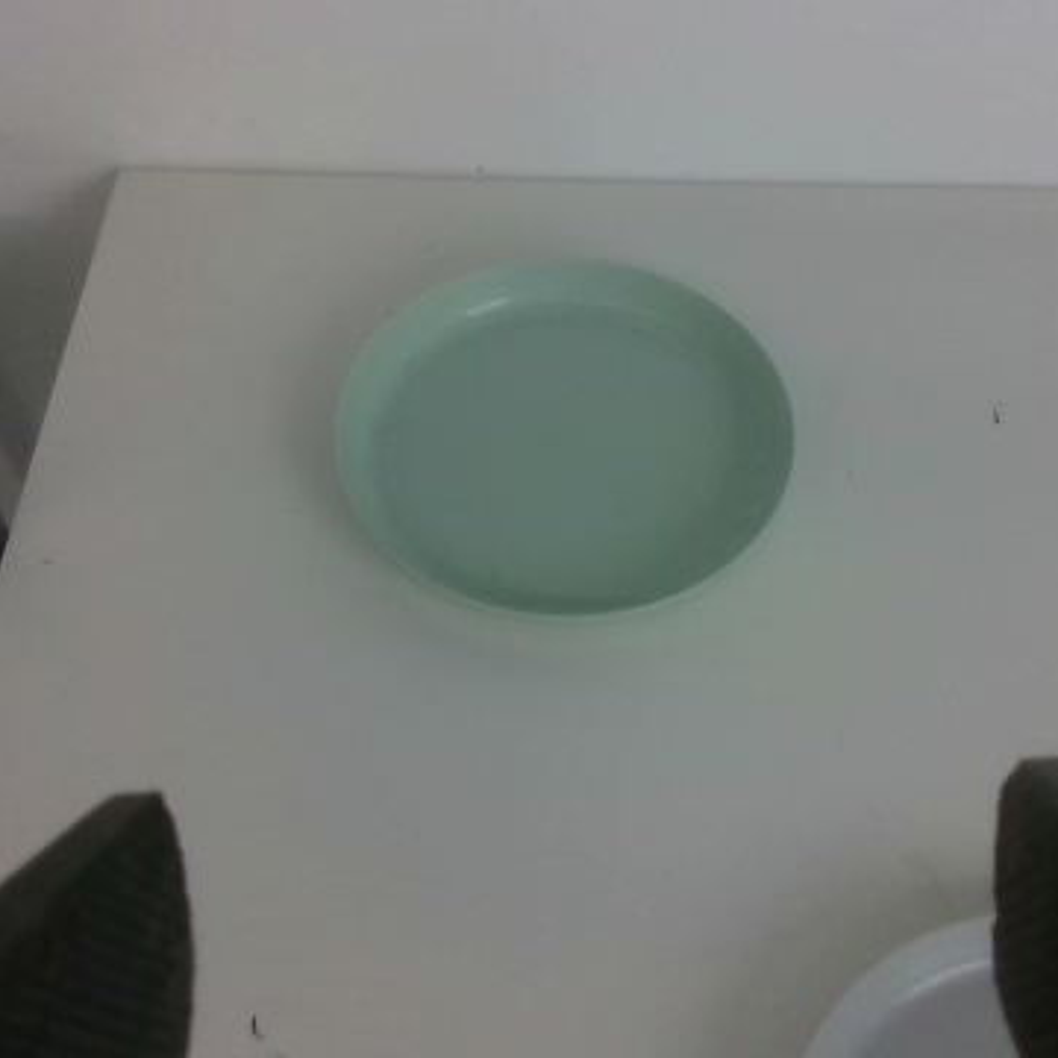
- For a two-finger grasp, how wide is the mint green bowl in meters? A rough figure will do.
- 0.19 metres
